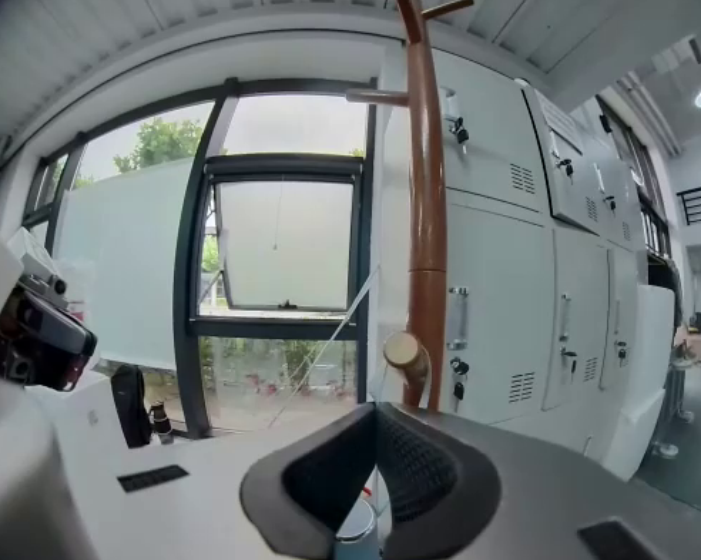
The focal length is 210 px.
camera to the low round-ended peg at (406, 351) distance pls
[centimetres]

10.3 centimetres.

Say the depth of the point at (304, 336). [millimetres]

1072 millimetres.

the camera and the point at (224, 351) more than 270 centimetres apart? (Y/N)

N.

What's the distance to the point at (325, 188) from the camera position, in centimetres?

117.5 centimetres.

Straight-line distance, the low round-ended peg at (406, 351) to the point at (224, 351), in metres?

1.292 metres.

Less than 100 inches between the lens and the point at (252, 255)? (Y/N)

Y.

